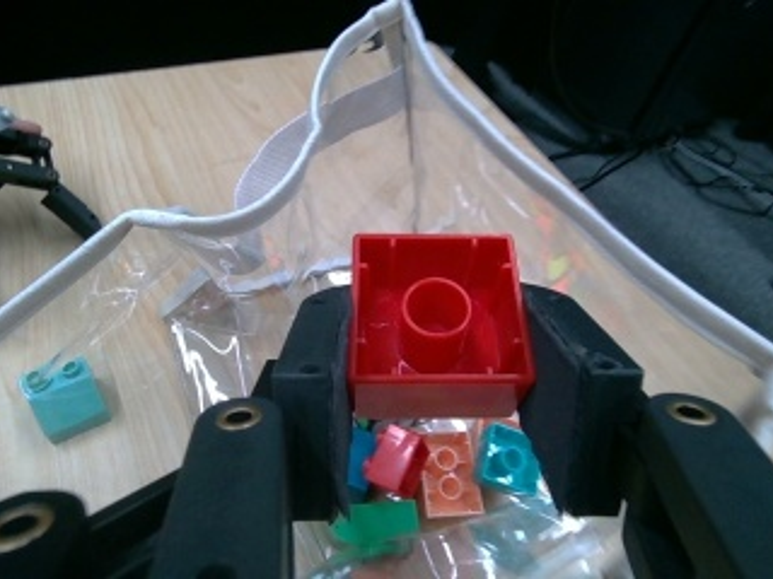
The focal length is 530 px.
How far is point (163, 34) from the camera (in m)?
0.925
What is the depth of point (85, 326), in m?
0.337
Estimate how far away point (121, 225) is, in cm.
16.5
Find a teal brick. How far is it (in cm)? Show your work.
Pixel: (61, 399)
Edges: (48, 364), (82, 430)
Apparent size = sqrt((82 - 48)^2 + (430 - 364)^2) = 74 px
Physical size: about 4.1 cm
Distance = focal length * physical size / apparent size = 530 * 4.1 / 74 = 29.4 cm
